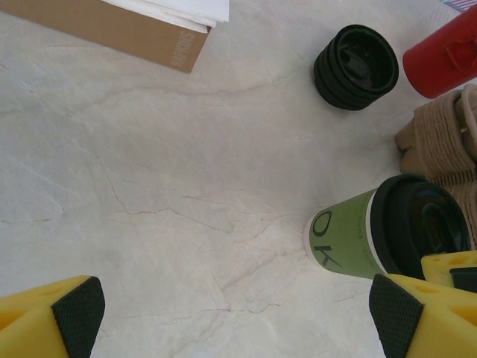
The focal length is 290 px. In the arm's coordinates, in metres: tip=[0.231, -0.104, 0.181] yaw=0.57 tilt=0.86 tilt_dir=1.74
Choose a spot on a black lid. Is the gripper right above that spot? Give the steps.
Black lid: pixel (422, 223)
Spot straight below the gripper: (149, 282)
Gap right in the image ~ 0.163 m
Gap up in the image ~ 0.039 m
Image right, in the arm's axes = (cos(yaw), sin(yaw)) = (cos(0.57), sin(0.57)) = (0.842, 0.540)
Image up, in the arm's axes = (-sin(yaw), cos(yaw)) = (-0.540, 0.842)
Move = gap right * image right + gap up * image up = 0.163 * (0.842, 0.540) + 0.039 * (-0.540, 0.842) = (0.116, 0.121) m
Target = tip + move = (0.231, -0.104) + (0.116, 0.121) = (0.347, 0.017) m
Length of the move = sqrt(0.116**2 + 0.121**2) = 0.168 m
Lined up (within 0.02 m)? 0.168 >= 0.02, so no
